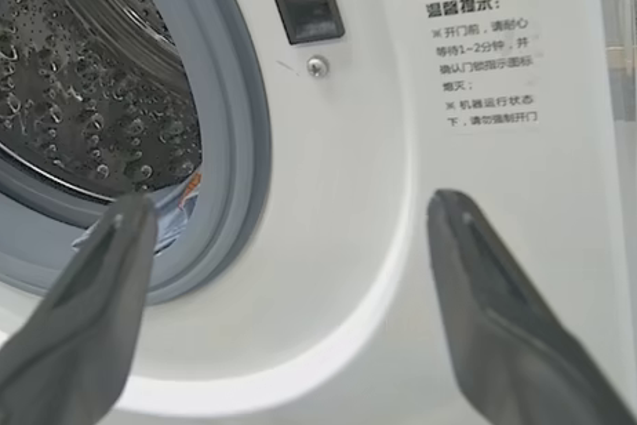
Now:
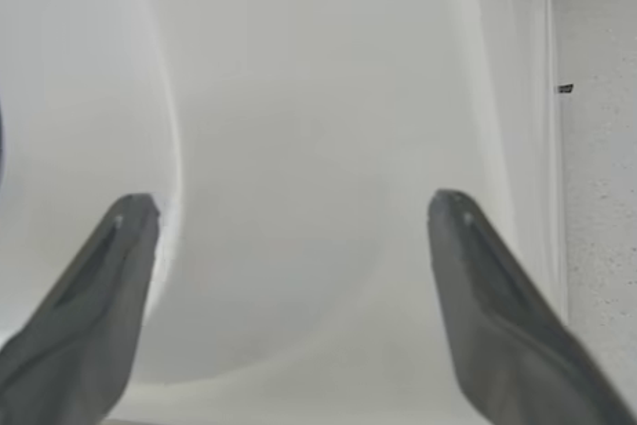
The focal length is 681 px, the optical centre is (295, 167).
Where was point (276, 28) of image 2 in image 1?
[493, 179]
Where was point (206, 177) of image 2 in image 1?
[420, 266]
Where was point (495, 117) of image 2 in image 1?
[624, 242]
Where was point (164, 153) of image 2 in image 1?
[381, 248]
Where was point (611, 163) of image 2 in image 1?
out of view
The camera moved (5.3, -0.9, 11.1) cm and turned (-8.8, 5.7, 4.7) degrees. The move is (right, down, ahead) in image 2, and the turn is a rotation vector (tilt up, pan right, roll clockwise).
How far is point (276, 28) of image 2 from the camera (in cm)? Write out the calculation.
In image 1: (493, 179)
Lens distortion: small
With the camera's turn undone = (493, 179) rotated by (8.8, -5.7, -4.7) degrees = (419, 61)
Parallax in x = 419 - 276 = 143 px
Pixels from centre = 419 - 295 = 124 px
Depth = (focal length * move right - pixels from centre * move ahead) / parallax = (681 * 5.3 - 124 * 11.1) / 143 = (3609.3 - 1376.4) / 143 = 2232.9 / 143 = 15.6 cm
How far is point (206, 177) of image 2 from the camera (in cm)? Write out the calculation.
In image 1: (420, 266)
Lens distortion: small
With the camera's turn undone = (420, 266) rotated by (8.8, -5.7, -4.7) degrees = (353, 153)
Parallax in x = 353 - 206 = 147 px
Pixels from centre = 353 - 295 = 58 px
Depth = (focal length * move right - pixels from centre * move ahead) / parallax = (681 * 5.3 - 58 * 11.1) / 147 = (3609.3 - 643.8) / 147 = 2965.5 / 147 = 20.2 cm
